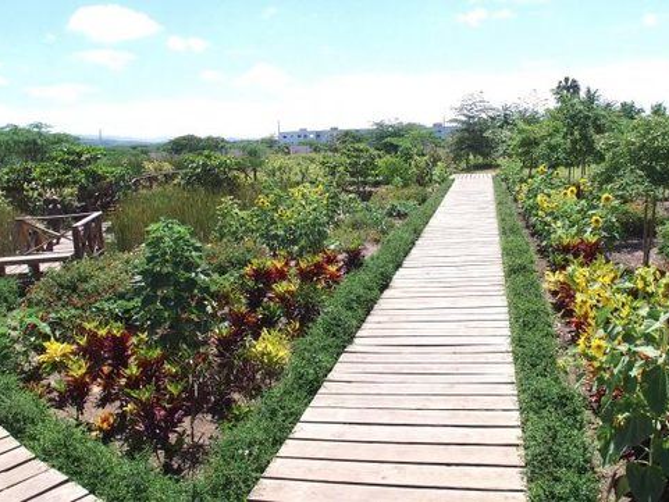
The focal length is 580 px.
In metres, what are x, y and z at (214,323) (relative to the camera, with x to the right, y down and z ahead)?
(-0.86, 0.52, 4.17)

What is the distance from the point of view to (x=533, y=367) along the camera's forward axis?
3.92m

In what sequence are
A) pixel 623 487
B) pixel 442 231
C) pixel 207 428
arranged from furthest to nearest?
pixel 442 231 > pixel 207 428 > pixel 623 487

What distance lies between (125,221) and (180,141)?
4069 cm

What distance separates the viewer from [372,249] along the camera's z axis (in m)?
8.85

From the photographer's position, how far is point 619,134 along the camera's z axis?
7529mm

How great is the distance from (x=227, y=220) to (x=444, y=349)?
5025 millimetres

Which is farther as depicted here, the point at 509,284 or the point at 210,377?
the point at 509,284

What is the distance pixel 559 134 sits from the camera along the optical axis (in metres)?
12.5

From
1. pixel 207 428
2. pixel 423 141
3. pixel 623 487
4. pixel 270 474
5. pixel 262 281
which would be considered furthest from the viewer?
pixel 423 141

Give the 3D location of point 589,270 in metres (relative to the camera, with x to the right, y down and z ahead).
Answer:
(2.15, 0.16, 5.01)

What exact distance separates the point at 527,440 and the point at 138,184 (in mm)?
15088

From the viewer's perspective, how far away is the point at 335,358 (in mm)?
4444

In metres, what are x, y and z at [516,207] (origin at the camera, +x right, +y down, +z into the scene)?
(4.04, -0.96, 13.11)

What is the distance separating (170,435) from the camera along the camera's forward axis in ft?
11.7

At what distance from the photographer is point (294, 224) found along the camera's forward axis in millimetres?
6831

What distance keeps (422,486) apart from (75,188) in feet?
43.7

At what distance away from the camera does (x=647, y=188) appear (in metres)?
6.68

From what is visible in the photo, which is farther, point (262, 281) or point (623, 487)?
point (262, 281)

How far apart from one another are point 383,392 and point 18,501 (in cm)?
215

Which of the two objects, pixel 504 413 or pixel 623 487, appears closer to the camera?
pixel 623 487

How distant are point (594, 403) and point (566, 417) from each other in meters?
0.41

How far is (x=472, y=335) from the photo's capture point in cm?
478
